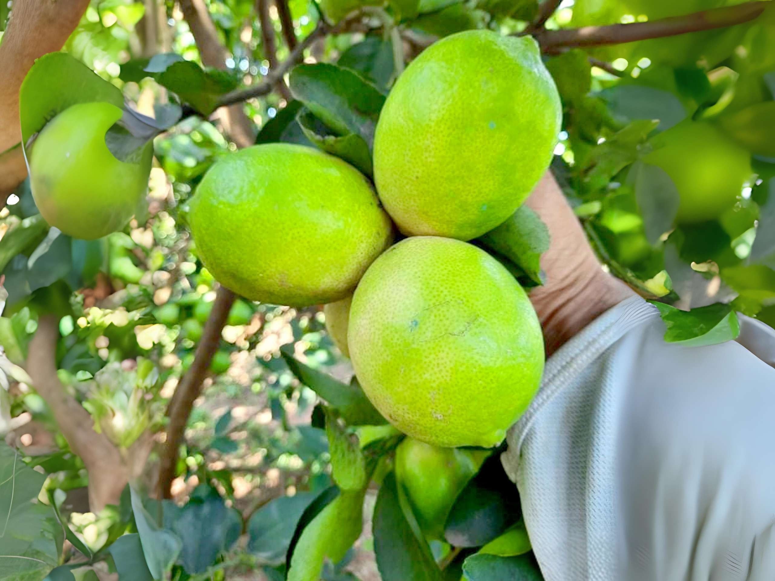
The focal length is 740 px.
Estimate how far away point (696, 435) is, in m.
0.277
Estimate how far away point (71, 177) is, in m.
0.305
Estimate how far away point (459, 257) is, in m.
0.259
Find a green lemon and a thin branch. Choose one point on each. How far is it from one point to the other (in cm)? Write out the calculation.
Green lemon: pixel (445, 342), depth ~ 24.2 cm
Thin branch: pixel (192, 389), depth ~ 54.3 cm
Offset in the image plane ~ 17.0 cm
Depth offset = 54.3 - 24.2 = 30.1 cm
Distance = sqrt(offset in the image plane**2 + depth offset**2) = sqrt(17.0**2 + 30.1**2) = 34.6 cm
